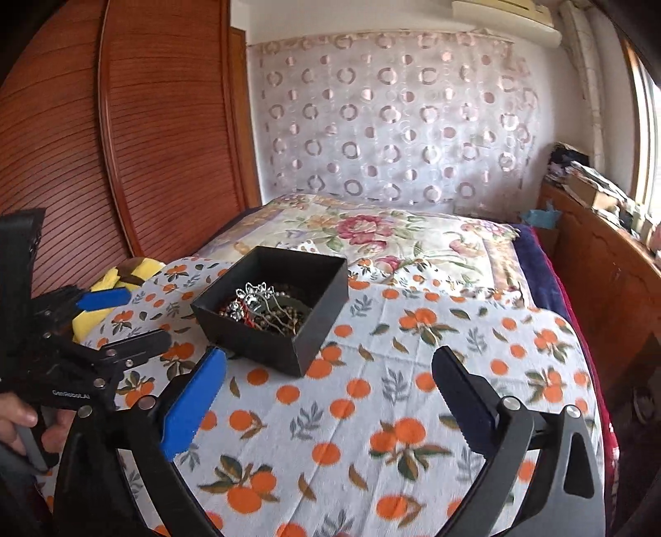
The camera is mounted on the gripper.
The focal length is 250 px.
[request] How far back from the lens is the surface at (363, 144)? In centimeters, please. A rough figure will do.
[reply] 181 centimeters
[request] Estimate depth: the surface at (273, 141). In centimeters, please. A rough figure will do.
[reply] 201 centimeters
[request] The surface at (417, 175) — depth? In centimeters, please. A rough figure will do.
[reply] 181 centimeters
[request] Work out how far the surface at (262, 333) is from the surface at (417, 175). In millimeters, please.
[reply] 1975 millimeters
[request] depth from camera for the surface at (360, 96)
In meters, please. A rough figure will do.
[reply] 1.58 meters
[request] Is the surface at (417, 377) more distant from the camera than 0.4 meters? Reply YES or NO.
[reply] NO
